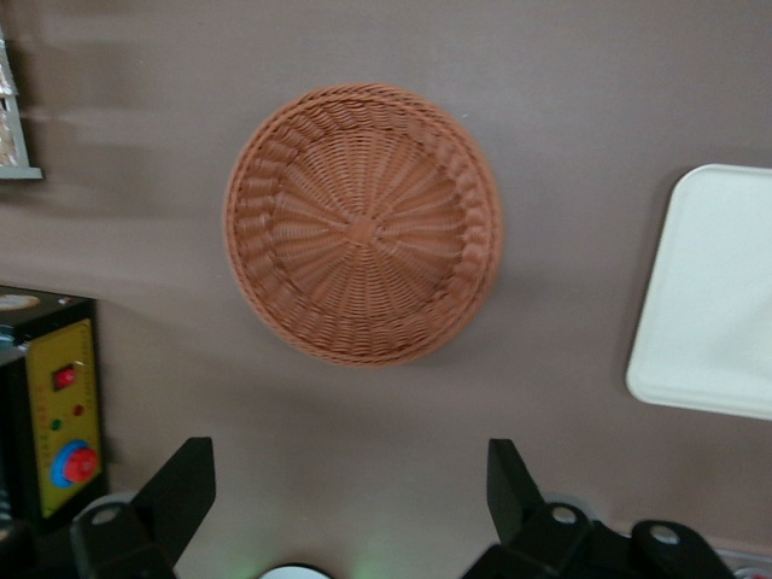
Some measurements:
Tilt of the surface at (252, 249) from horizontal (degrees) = 57
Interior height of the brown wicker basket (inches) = 1.9
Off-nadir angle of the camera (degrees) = 16
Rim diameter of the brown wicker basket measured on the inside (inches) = 10.8
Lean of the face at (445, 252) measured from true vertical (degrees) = 86
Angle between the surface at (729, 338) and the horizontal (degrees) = 0
